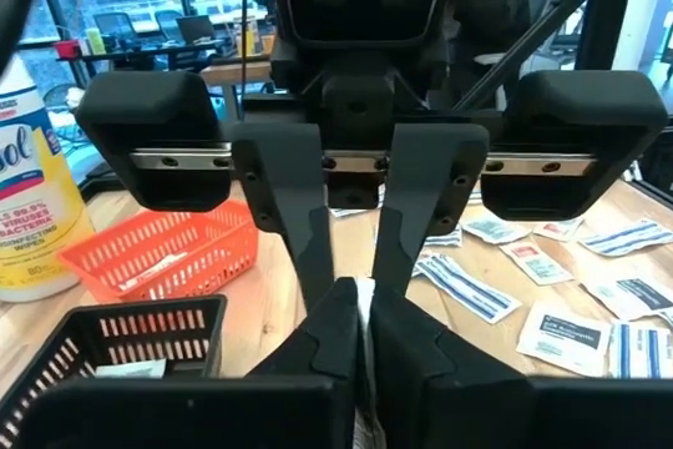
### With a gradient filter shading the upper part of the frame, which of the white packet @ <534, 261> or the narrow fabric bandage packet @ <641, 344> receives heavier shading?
The white packet

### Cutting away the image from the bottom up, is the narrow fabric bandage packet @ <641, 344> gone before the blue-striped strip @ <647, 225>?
Yes

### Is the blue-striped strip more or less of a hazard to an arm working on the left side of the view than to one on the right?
Less

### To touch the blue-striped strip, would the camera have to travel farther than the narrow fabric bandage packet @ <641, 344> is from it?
Yes

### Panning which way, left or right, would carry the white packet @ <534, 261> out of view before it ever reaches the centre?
Left

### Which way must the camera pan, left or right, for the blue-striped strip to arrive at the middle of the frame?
Right

